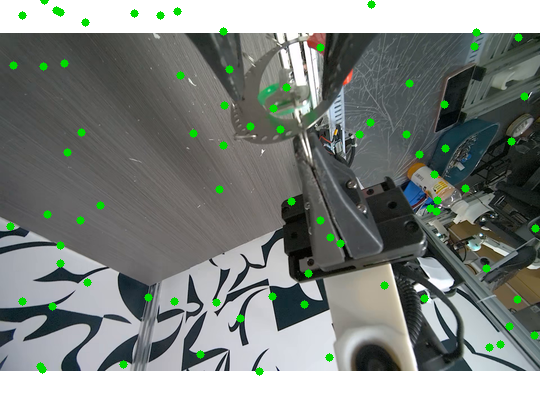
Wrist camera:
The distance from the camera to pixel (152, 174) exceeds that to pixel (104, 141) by 7.1 centimetres.
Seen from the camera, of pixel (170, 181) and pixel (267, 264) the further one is pixel (267, 264).
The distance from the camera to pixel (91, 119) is 36.0 centimetres.
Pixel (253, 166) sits 52.1 centimetres from the camera.
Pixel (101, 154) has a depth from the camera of 40.2 centimetres.
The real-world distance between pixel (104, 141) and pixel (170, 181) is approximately 14.2 centimetres.
